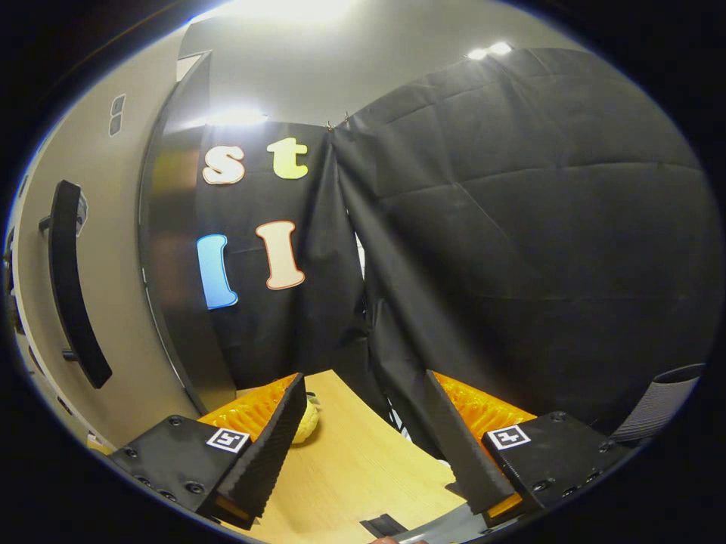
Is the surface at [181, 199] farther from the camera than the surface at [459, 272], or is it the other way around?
The surface at [459, 272].
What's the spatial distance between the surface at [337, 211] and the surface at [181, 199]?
0.744 metres.
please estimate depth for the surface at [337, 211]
1.045 metres.
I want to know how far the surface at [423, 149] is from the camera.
0.686 metres.
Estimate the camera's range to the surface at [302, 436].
0.469 metres.
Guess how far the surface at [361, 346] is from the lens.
1.038 metres.
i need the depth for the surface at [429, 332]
0.759 metres.
